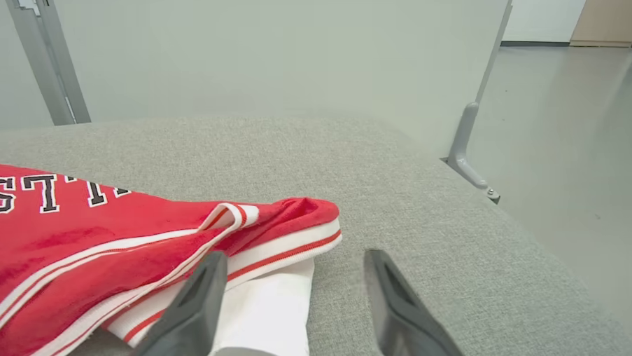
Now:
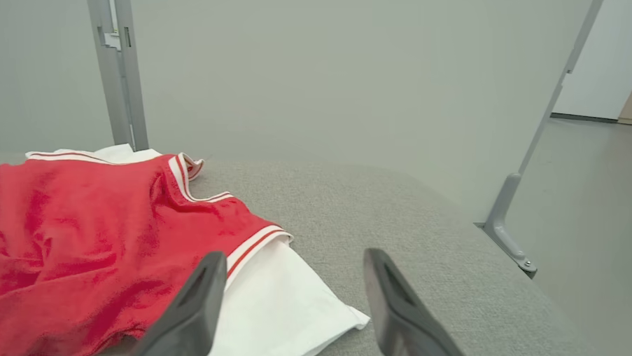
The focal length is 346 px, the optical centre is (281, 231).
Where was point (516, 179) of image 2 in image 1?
[474, 109]
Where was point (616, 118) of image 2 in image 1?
[567, 40]
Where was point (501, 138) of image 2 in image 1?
[456, 67]
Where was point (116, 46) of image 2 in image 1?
[33, 8]
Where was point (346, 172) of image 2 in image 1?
[300, 115]
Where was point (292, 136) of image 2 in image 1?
[243, 88]
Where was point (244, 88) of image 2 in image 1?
[184, 40]
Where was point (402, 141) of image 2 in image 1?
[357, 81]
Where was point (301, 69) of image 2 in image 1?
[242, 12]
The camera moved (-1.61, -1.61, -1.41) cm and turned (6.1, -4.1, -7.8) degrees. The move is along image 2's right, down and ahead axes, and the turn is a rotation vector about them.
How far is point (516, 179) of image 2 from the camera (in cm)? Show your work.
Match in image 1: (474, 109)
Lens distortion: small
Corrected for the turn = (474, 109) rotated by (-6.1, 4.1, 7.8) degrees = (515, 174)
Parallax in y = 174 - 179 = -5 px, too small to triangulate
Estimated depth: about 93.6 cm
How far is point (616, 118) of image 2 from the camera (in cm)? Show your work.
Match in image 1: (567, 40)
Lens distortion: too large to triangulate
Estimated depth: about 303.2 cm
